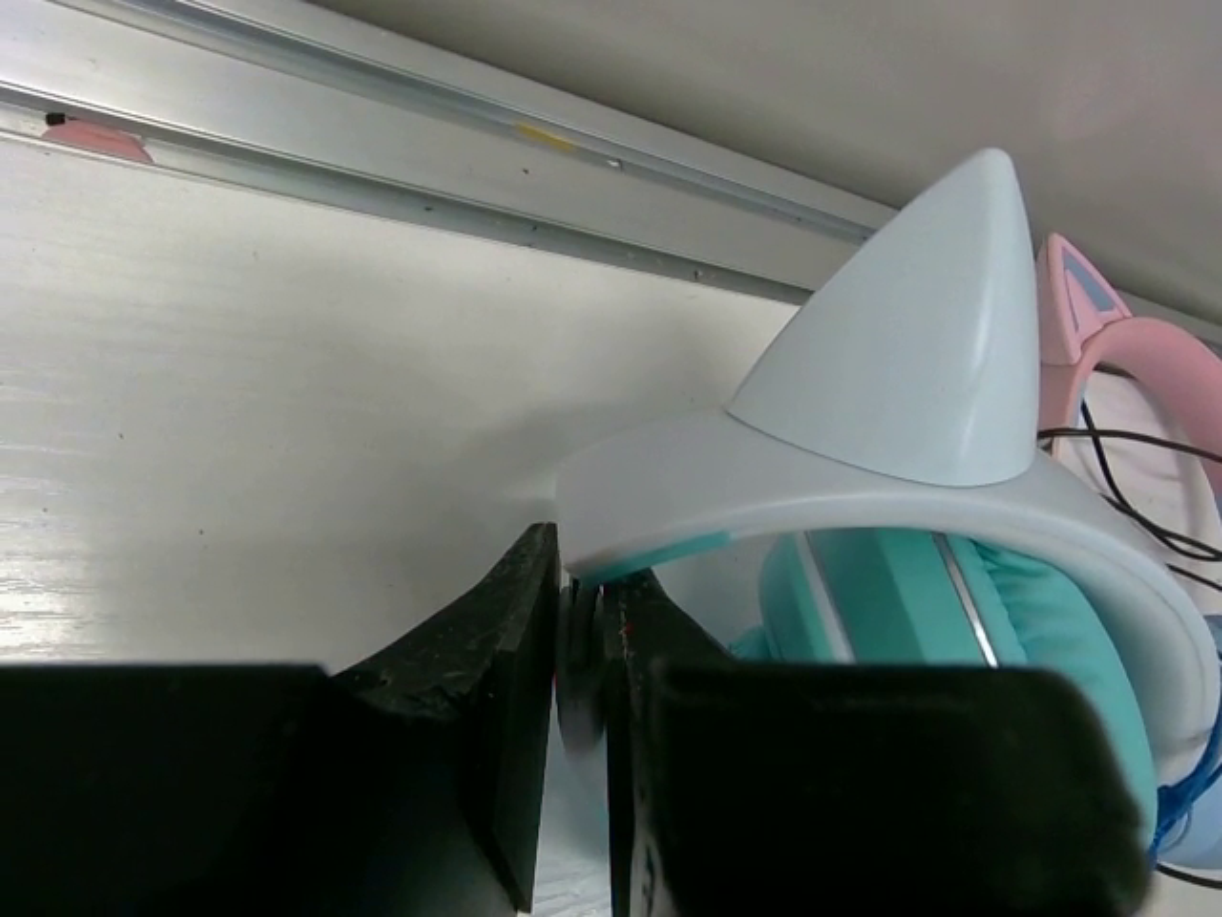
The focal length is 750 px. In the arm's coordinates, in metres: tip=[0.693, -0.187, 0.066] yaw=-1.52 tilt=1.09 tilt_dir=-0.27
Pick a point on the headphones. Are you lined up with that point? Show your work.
Headphones: pixel (871, 444)
Going straight down, the gripper lands at: (580, 549)
Error right in the picture ≈ 0.015 m
Error up in the picture ≈ 0.015 m
Picture right, in the arm's axes = (cos(yaw), sin(yaw)) = (cos(-1.52), sin(-1.52)) = (0.051, -0.999)
Picture up, in the arm's axes = (-sin(yaw), cos(yaw)) = (0.999, 0.051)
Move = error right * picture right + error up * picture up = 0.015 * (0.051, -0.999) + 0.015 * (0.999, 0.051) = (0.016, -0.014) m
Target = tip + move = (0.693, -0.187) + (0.016, -0.014) = (0.709, -0.201) m
Length of the move = sqrt(0.016^2 + (-0.014)^2) = 0.021 m
Lined up (within 0.02 m)? 0.021 >= 0.02, so no
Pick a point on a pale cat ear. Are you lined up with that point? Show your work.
Pale cat ear: pixel (1079, 300)
Going straight down, the gripper lands at: (580, 549)
Error right in the picture ≈ 0.211 m
Error up in the picture ≈ 0.093 m
Picture right, in the arm's axes = (cos(yaw), sin(yaw)) = (cos(-1.52), sin(-1.52)) = (0.051, -0.999)
Picture up, in the arm's axes = (-sin(yaw), cos(yaw)) = (0.999, 0.051)
Move = error right * picture right + error up * picture up = 0.211 * (0.051, -0.999) + 0.093 * (0.999, 0.051) = (0.104, -0.206) m
Target = tip + move = (0.693, -0.187) + (0.104, -0.206) = (0.797, -0.393) m
Length of the move = sqrt(0.104^2 + (-0.206)^2) = 0.231 m
Lined up (within 0.02 m)? 0.231 >= 0.02, so no
